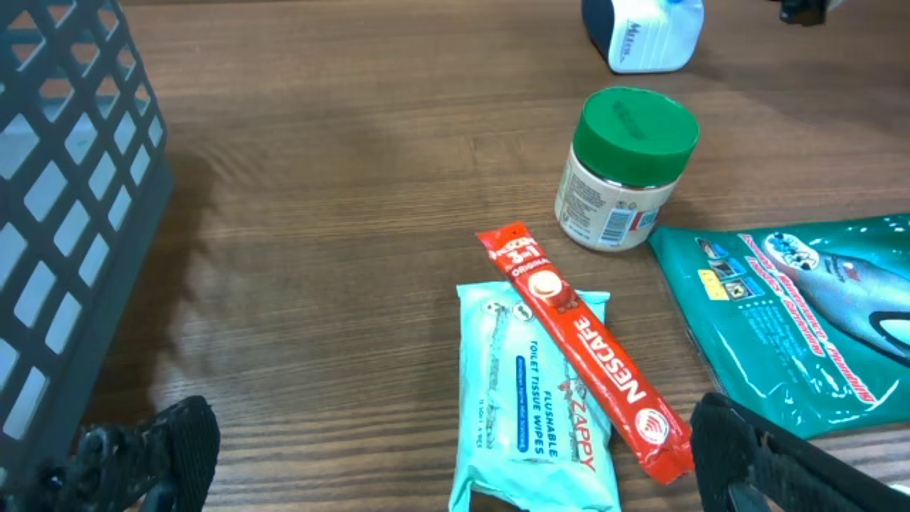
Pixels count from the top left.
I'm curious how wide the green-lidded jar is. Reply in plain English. About 0.062 m, judging by the image.
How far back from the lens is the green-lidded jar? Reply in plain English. About 0.252 m.
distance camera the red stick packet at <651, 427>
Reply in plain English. Around 0.199 m.
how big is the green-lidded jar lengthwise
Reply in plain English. I'd say 0.100 m.
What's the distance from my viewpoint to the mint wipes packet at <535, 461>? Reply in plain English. Close to 0.188 m.
